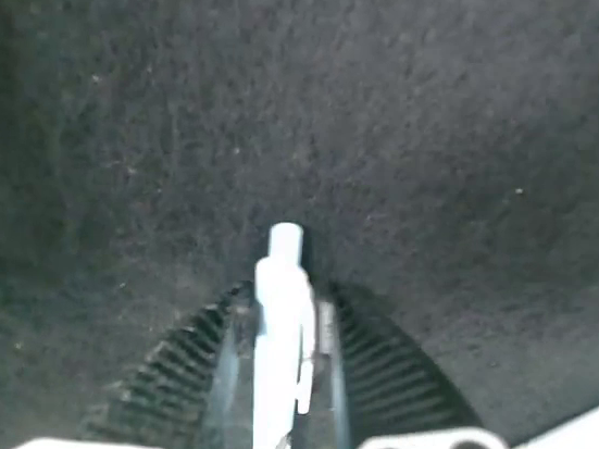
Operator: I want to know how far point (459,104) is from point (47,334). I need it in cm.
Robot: Somewhere around 12.1 cm.
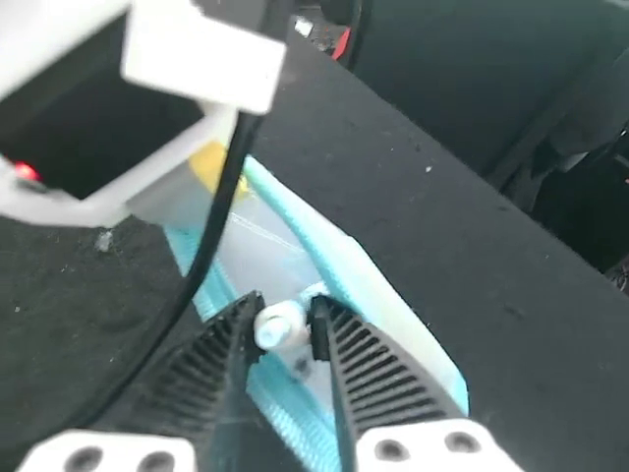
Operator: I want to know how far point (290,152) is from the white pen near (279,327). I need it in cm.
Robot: Somewhere around 29.7 cm.
